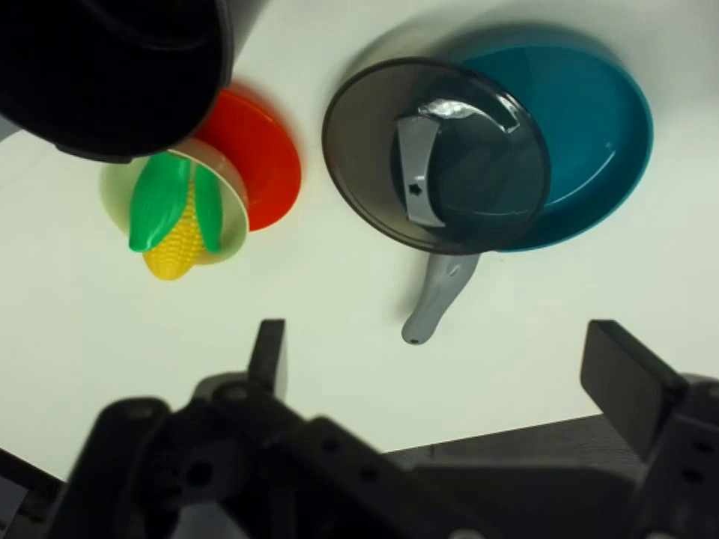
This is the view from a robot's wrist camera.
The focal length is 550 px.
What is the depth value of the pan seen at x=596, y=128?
0.267 meters
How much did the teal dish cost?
I can't tell from the photo what the teal dish cost.
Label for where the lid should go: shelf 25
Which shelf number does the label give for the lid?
The label gives shelf 25 for the lid.
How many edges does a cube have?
A cube has 12 edges.
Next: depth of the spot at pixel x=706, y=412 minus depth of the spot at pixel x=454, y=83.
-0.131 meters
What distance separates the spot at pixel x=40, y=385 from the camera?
0.506 meters
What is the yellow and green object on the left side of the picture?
It looks like a toy ear of corn with green husks.
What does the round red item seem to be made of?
It seems to be made of plastic.
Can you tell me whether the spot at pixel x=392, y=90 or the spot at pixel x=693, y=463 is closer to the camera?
the spot at pixel x=693, y=463
